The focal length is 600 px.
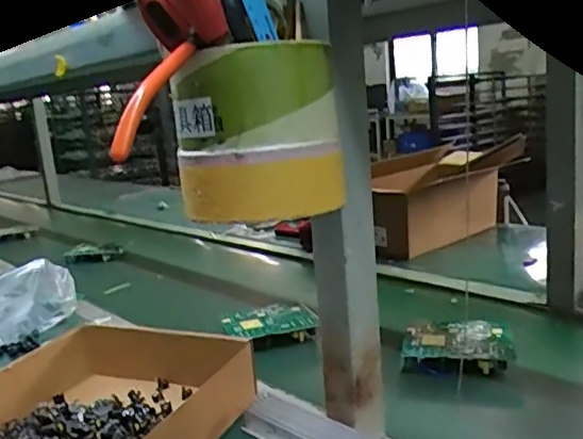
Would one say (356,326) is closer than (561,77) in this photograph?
Yes

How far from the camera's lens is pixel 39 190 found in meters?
2.526

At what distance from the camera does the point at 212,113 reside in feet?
1.348

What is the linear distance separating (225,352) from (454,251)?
702 millimetres

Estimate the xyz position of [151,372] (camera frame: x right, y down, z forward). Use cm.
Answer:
(-16.6, 18.1, 70.8)

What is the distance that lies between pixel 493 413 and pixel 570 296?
0.925 ft

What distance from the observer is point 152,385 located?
0.694 m

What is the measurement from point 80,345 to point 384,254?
26.94 inches

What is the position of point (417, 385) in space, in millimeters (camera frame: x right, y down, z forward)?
(144, 189, 682)

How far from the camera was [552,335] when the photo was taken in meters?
0.777

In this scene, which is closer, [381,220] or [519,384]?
[519,384]

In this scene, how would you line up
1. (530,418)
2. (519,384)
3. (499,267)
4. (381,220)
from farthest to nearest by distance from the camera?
(499,267) → (381,220) → (519,384) → (530,418)

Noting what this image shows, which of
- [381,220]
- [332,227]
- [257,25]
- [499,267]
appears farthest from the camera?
[499,267]

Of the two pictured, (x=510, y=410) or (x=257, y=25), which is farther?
(x=510, y=410)

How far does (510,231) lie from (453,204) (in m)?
0.274

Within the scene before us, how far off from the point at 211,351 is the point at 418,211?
597 mm

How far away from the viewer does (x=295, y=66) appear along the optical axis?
0.416 m

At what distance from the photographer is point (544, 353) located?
2.393 feet

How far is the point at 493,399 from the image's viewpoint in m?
0.652

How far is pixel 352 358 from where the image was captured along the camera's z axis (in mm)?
528

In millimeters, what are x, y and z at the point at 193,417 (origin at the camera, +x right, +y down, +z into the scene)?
(-90, 181, 545)

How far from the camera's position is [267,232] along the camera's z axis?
1509mm

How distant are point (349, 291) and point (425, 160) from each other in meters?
0.911
